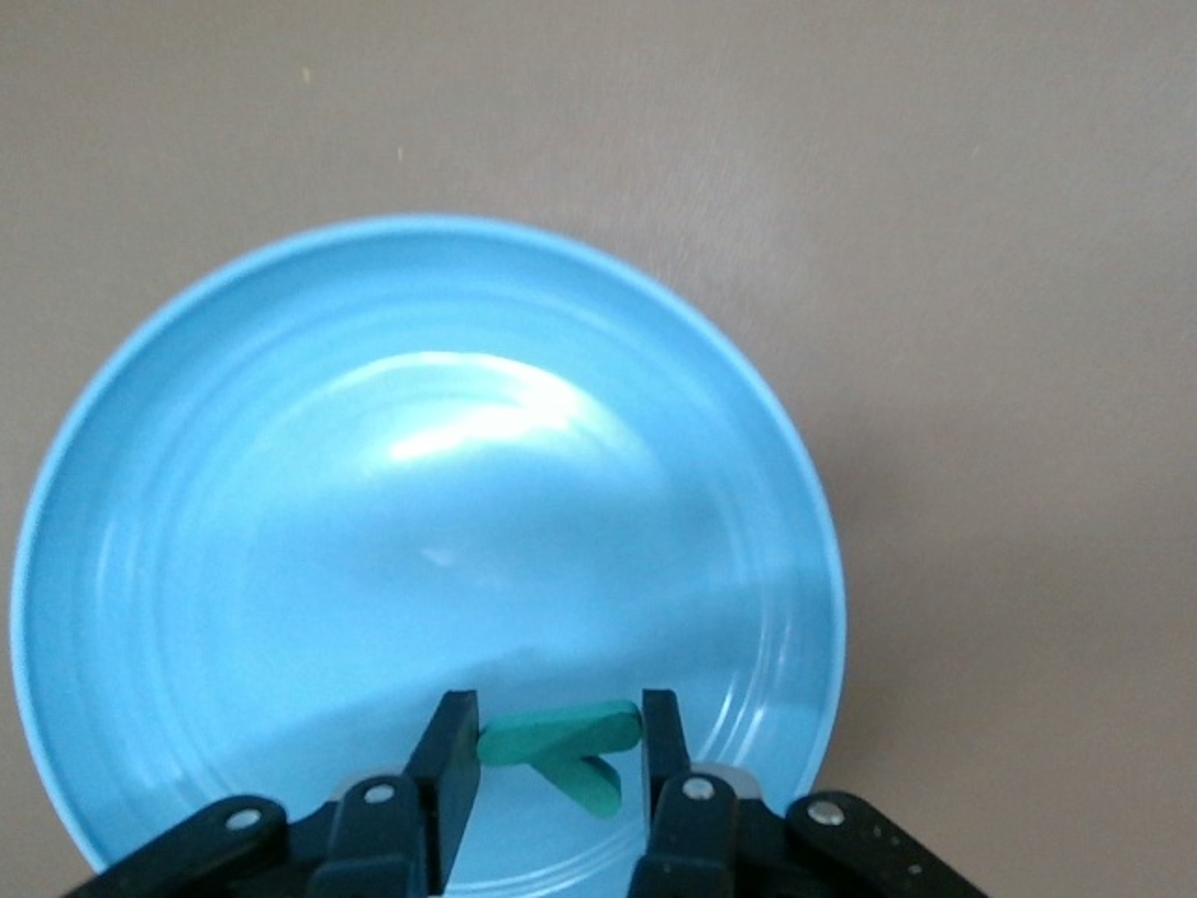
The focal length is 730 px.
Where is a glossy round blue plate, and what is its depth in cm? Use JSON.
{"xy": [225, 560], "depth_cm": 18.4}
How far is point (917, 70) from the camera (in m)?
0.19
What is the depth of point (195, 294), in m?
0.17
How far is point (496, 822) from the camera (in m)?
0.19
